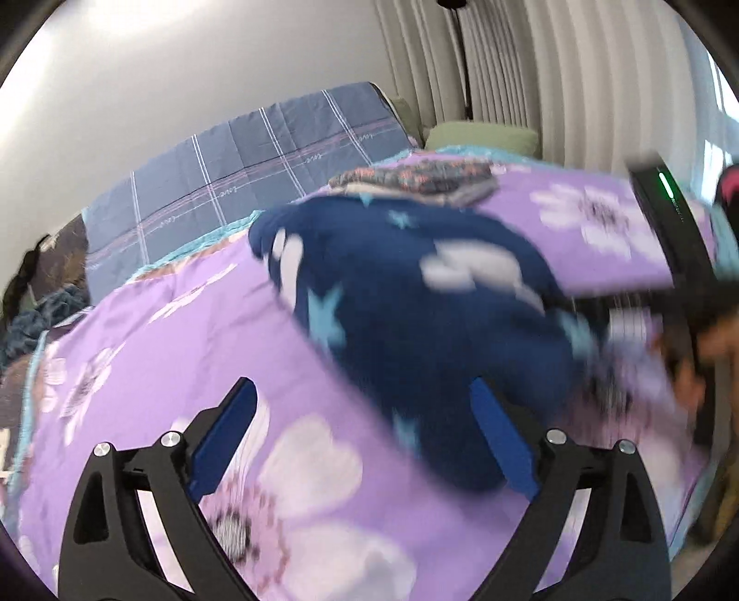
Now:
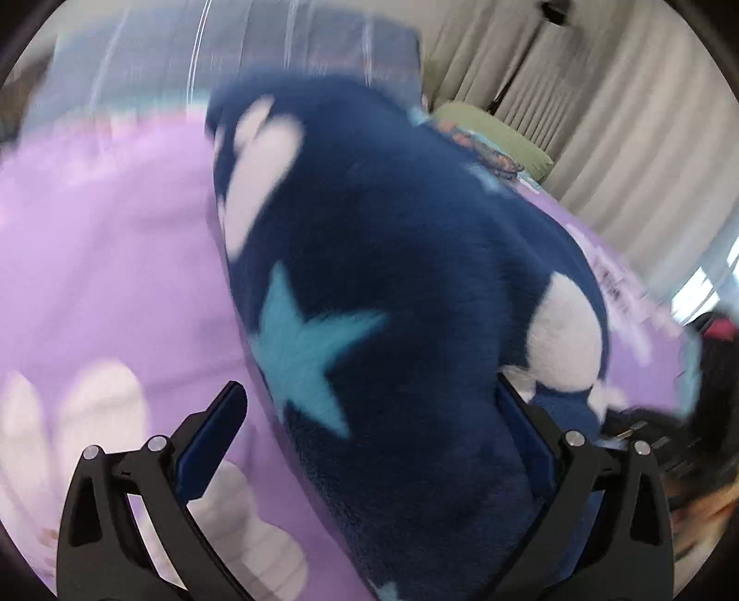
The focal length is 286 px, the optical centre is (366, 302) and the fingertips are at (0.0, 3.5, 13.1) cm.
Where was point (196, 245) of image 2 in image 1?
[277, 321]
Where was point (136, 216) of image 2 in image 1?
[233, 319]
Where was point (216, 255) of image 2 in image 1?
[288, 319]
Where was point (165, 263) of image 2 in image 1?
[261, 336]
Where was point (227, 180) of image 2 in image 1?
[279, 277]
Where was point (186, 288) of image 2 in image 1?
[276, 345]
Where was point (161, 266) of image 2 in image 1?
[259, 338]
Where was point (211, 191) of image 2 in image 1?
[272, 286]
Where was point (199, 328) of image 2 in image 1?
[288, 361]
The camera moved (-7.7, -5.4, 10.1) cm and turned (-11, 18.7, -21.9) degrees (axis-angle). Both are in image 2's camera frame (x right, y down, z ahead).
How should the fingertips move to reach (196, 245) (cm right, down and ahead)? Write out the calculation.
In image 1: (277, 321)
Lens distortion: too large to triangulate
Depth by eye ≈ 17.0 cm
Right of the camera ≈ -11.8 cm
Down from the camera ≈ -4.0 cm
From the fingertips = (right, down, depth) - fingertips = (-11.8, -4.0, 17.0) - (0.0, 3.5, 13.1) = (-11.8, -7.5, 3.9) cm
Is that point where the fingertips would close? no
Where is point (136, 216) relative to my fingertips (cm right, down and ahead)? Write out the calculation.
In image 1: (233, 319)
Lens distortion: too large to triangulate
Depth by eye ≈ 16.5 cm
Right of the camera ≈ -18.4 cm
Down from the camera ≈ -6.9 cm
From the fingertips = (right, down, depth) - fingertips = (-18.4, -6.9, 16.5) - (0.0, 3.5, 13.1) = (-18.4, -10.4, 3.4) cm
Is that point where the fingertips would close? no
